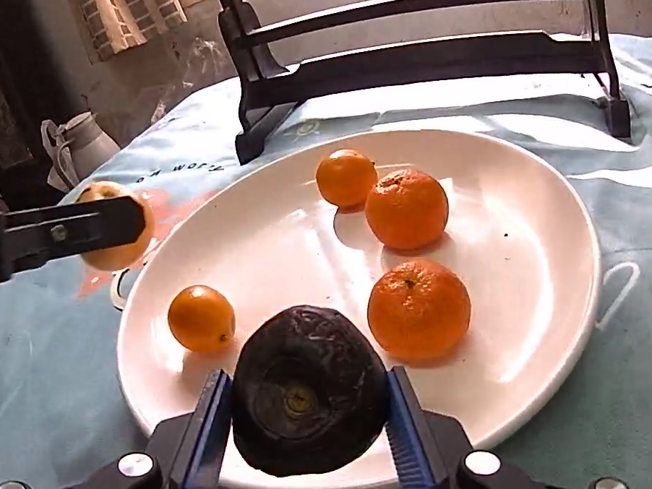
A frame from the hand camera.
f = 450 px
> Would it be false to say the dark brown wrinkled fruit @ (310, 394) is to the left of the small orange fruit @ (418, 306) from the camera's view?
no
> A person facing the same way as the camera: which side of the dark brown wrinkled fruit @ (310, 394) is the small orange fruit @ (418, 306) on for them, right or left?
right
